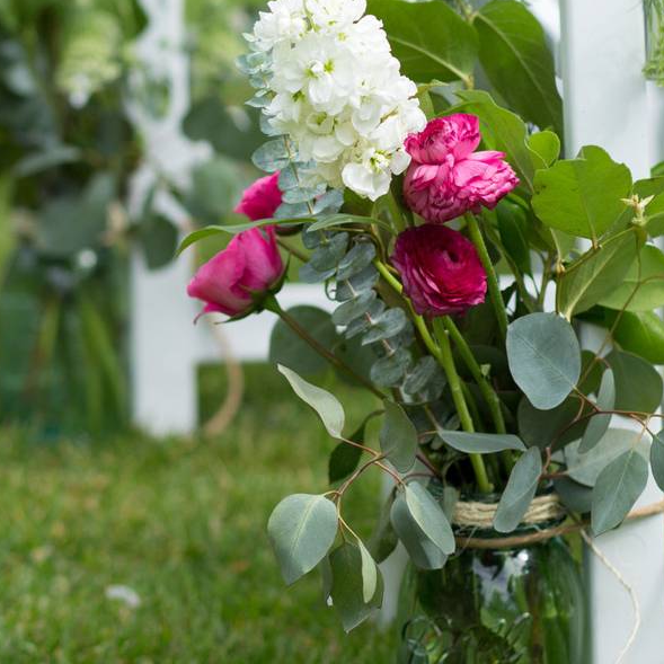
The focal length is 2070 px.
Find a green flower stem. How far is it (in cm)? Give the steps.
Pixel: (460, 406)
Edge pixels: (437, 325), (487, 492)
Apparent span = √((487 − 437)² + (492 − 325)²) = 174 px
True span ≈ 9.5 cm
Depth = focal length × true span ÷ apparent span = 2070 × 9.5 ÷ 174 = 113.0 cm
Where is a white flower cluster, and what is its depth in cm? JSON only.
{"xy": [336, 88], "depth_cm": 102.4}
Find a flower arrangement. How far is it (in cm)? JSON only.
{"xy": [465, 292], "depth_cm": 106.6}
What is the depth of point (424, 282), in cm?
106.4
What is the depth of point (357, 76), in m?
1.026
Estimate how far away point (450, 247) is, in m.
1.080
